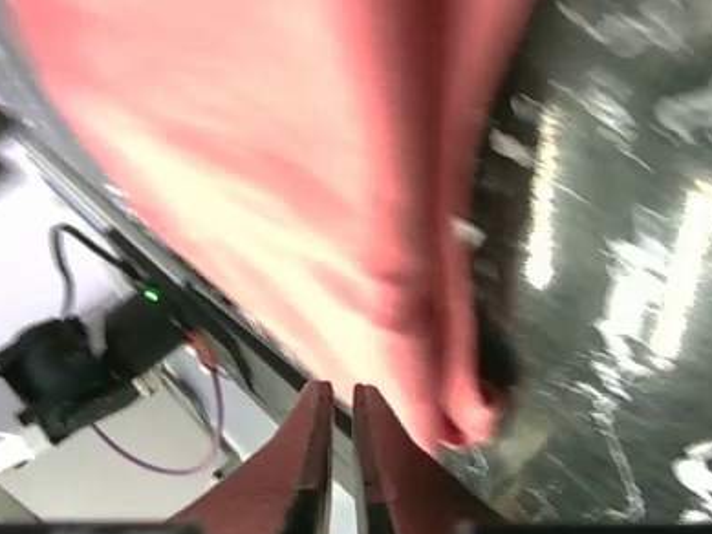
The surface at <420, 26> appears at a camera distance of 12.8 centimeters.
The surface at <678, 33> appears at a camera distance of 11.4 centimeters.
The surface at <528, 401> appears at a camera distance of 23.3 centimeters.
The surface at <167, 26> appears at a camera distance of 18.5 centimeters.
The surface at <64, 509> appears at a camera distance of 105.4 centimeters.
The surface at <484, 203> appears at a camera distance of 18.3 centimeters.
